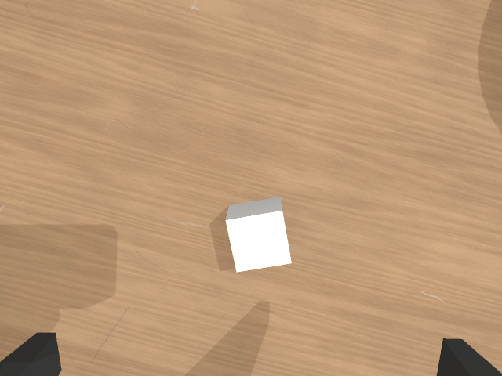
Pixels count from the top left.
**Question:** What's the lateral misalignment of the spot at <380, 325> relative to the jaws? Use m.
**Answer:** Probably 0.063 m to the right.

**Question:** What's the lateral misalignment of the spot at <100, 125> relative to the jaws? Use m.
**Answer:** Probably 0.069 m to the left.

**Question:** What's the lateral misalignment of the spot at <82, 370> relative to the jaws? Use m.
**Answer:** Probably 0.089 m to the left.

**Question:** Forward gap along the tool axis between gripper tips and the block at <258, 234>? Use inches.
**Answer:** I'd say 3.2 in.

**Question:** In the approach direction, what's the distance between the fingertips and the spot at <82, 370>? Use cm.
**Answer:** 10.1 cm from the fingertips.

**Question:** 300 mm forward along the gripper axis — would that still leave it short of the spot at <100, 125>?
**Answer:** no

